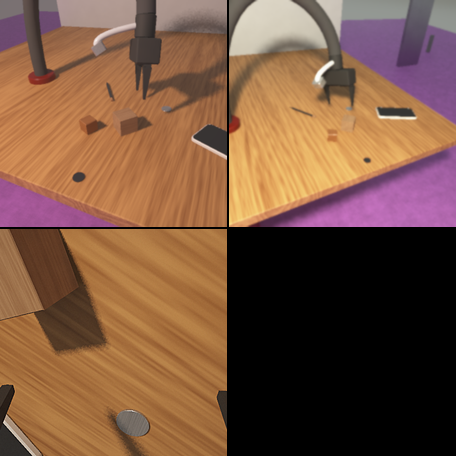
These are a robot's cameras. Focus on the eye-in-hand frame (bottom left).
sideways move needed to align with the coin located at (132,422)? Right by 0.5 inches
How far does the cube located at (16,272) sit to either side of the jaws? Left by 1.8 inches
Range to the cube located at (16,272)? Approximately 4.9 inches
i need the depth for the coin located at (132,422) Approximately 7.9 inches
